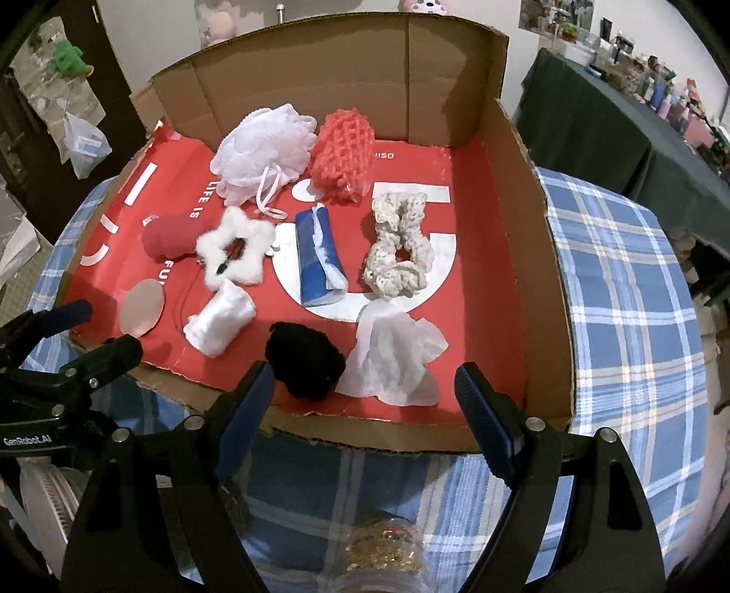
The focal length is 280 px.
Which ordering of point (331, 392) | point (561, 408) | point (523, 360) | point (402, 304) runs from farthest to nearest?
point (402, 304)
point (331, 392)
point (523, 360)
point (561, 408)

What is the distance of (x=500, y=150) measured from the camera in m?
0.169

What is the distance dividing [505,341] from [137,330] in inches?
10.33

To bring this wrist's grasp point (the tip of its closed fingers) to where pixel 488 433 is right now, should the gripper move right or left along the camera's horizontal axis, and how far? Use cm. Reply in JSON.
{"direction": "right", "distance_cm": 3.9}

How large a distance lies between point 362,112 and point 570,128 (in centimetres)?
74.1

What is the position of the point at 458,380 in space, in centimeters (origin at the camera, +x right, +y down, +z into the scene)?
(3.9, 3.6, 10.5)

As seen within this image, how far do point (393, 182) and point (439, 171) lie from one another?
4.7cm

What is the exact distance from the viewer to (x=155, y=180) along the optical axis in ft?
0.765

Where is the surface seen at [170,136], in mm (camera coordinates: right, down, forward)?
(-234, -189, 246)

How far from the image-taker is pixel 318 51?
179 millimetres

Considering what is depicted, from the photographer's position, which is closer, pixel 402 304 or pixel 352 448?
pixel 352 448

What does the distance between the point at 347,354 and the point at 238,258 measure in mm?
102

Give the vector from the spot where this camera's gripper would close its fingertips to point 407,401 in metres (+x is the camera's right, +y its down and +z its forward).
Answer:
(0.023, 0.022, 0.011)

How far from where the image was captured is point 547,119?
2.178ft

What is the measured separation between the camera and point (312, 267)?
176 millimetres

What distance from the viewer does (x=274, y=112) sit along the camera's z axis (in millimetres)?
187

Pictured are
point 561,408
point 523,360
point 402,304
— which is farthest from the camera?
point 402,304

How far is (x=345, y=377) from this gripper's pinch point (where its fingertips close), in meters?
0.026

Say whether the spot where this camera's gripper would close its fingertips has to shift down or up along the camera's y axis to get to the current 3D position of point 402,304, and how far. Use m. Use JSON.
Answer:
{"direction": "up", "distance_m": 0.028}

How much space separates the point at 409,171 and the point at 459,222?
7.2cm

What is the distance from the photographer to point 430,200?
221 millimetres

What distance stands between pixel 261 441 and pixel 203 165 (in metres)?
0.302

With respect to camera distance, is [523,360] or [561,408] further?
[523,360]

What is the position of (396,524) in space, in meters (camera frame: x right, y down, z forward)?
(0.019, 0.128, 0.114)

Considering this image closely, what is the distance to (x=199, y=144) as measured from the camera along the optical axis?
266mm

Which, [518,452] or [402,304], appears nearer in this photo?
[518,452]

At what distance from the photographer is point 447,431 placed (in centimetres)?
12.3
